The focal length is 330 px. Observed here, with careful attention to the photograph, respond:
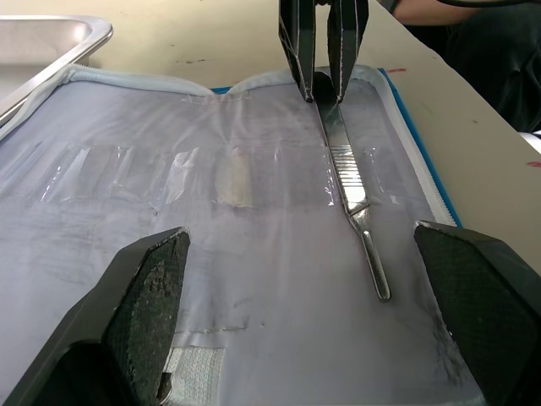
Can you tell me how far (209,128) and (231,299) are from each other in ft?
0.292

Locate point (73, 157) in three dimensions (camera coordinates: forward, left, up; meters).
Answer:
(0.146, 0.088, 0.020)

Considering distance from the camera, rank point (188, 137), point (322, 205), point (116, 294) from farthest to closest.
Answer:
point (188, 137)
point (322, 205)
point (116, 294)

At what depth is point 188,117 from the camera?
166 millimetres

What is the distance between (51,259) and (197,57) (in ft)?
0.600

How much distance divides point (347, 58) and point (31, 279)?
0.150m

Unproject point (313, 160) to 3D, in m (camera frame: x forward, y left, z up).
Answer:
(0.137, -0.017, 0.017)

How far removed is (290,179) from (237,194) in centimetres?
2.1

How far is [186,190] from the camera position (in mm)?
127

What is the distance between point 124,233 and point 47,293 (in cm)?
2.9

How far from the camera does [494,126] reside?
0.501ft

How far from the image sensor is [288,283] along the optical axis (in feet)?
0.320

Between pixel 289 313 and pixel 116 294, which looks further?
pixel 289 313

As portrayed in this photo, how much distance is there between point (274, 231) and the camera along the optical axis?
0.365ft

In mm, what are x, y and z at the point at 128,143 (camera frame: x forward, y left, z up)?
(152, 65, 27)

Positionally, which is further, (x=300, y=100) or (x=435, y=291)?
(x=300, y=100)

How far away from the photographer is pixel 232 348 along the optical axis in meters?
0.087

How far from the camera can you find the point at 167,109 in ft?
0.567

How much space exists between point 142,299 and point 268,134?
0.328ft

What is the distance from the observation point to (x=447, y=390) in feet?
0.254

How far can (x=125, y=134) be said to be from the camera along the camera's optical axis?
158 millimetres

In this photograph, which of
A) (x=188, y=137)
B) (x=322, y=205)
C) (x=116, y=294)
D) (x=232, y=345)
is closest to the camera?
(x=116, y=294)
